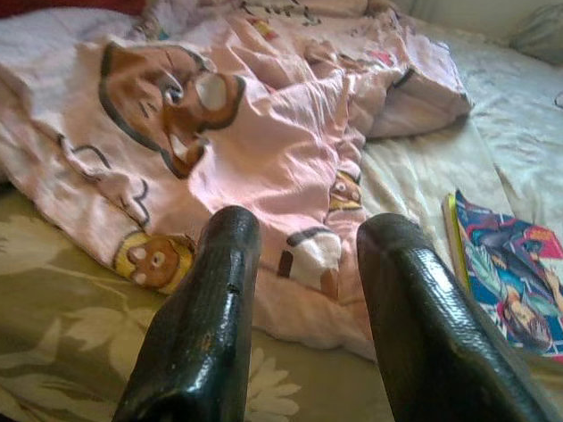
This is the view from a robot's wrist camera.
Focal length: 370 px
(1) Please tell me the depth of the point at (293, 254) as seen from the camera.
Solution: Roughly 11.6 in.
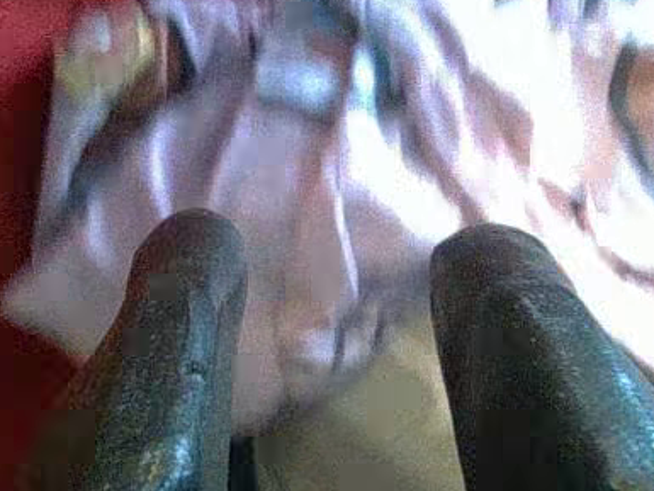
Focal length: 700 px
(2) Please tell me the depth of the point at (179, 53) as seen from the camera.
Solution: Roughly 14.2 in.
